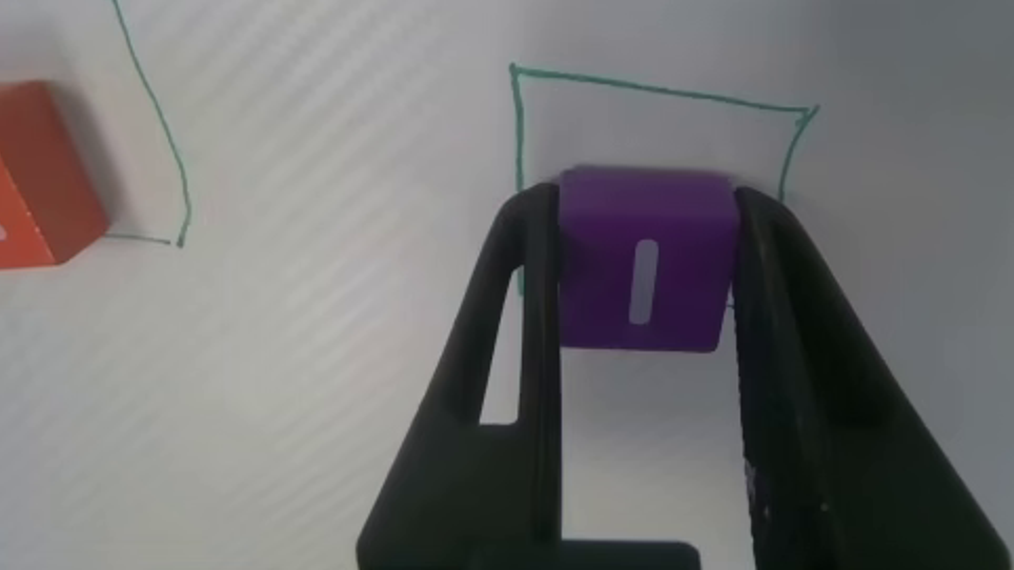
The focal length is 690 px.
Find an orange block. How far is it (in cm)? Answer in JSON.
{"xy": [11, 209], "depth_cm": 11.2}
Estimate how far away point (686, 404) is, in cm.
15.1
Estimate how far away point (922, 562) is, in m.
0.064
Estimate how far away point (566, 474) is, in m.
0.161
